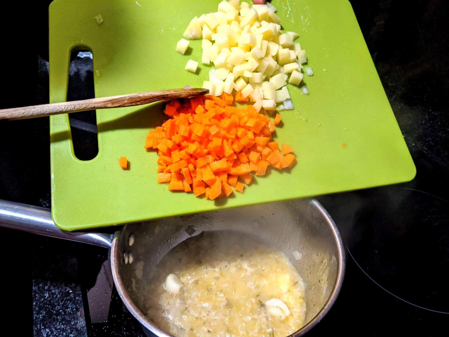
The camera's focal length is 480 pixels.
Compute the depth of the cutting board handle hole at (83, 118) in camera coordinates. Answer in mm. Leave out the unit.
394
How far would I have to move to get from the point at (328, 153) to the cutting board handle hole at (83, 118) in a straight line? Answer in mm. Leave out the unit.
199
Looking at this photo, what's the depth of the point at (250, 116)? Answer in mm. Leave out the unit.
329
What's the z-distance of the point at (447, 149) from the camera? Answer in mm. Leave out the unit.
392
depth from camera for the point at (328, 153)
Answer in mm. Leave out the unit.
345
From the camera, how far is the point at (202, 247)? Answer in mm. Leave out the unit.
358
